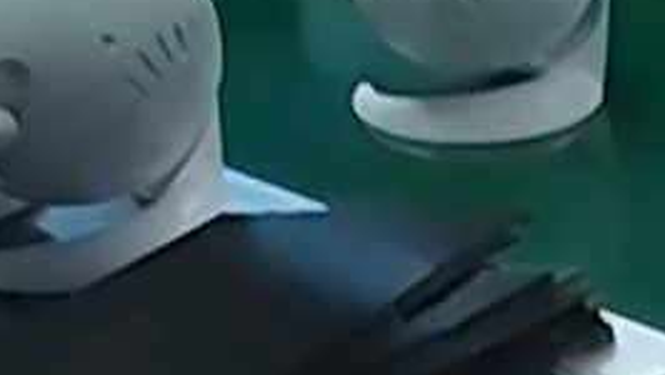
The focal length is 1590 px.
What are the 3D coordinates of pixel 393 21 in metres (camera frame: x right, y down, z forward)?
(0.027, -0.073, 0.693)

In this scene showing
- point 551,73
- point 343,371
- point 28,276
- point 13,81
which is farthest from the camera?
point 551,73

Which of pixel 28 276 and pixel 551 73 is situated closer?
pixel 28 276

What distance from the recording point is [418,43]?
27.58 inches

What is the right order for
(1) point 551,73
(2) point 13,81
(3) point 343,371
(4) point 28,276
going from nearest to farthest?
(3) point 343,371, (2) point 13,81, (4) point 28,276, (1) point 551,73

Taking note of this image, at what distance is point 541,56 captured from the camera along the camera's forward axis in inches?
28.57

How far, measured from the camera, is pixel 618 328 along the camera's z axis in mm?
517

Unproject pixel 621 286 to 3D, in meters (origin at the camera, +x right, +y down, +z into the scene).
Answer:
(0.136, 0.046, 0.745)

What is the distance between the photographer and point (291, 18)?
2518mm

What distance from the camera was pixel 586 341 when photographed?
0.515 m

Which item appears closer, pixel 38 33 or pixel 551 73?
pixel 38 33

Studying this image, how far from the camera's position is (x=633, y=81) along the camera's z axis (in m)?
0.724

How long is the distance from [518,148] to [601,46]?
0.060 m

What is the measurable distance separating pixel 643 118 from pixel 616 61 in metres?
0.030

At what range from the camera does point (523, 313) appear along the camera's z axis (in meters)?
0.504

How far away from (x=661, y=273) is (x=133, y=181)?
26.8 centimetres

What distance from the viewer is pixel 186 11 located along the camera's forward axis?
23.57 inches

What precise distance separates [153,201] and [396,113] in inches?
5.13

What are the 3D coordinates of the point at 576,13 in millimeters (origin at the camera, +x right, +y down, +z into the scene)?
(108, -77, 697)

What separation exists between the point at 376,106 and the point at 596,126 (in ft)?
0.332

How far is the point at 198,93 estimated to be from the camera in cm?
60.9

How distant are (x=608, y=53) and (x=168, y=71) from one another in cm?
23.2

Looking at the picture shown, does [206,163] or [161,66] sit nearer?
[161,66]
